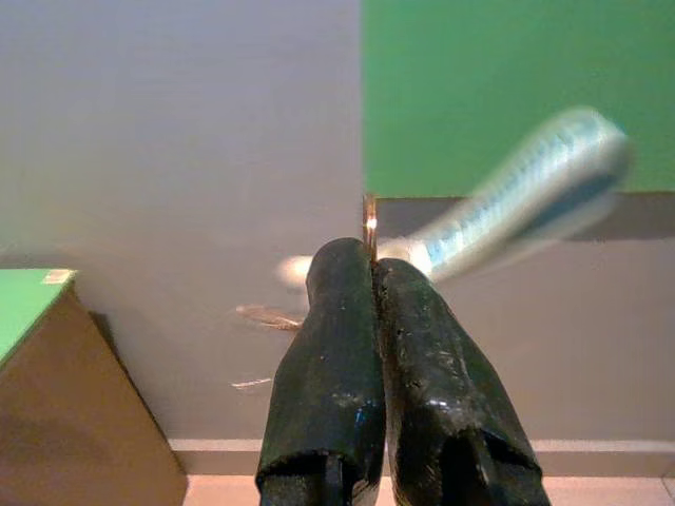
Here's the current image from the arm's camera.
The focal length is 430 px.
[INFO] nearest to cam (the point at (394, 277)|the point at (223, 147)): the point at (394, 277)
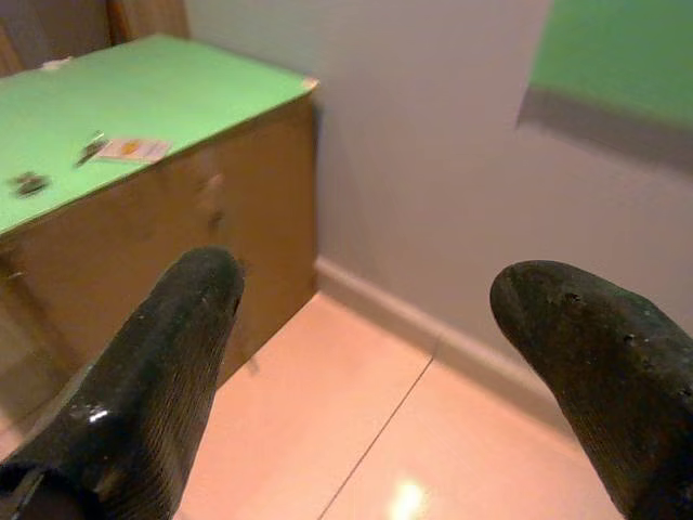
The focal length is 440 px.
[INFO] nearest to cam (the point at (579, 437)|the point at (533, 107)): the point at (579, 437)
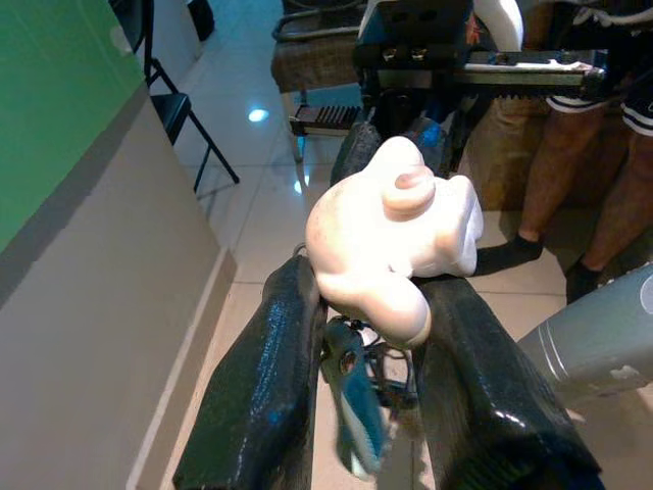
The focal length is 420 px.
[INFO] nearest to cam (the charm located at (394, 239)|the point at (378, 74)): the charm located at (394, 239)
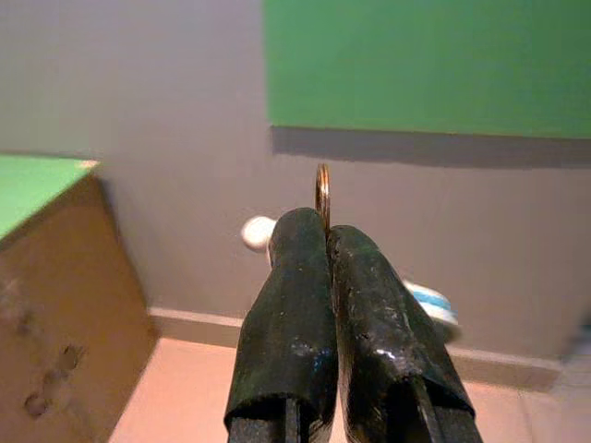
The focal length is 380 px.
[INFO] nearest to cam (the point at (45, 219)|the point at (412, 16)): the point at (412, 16)
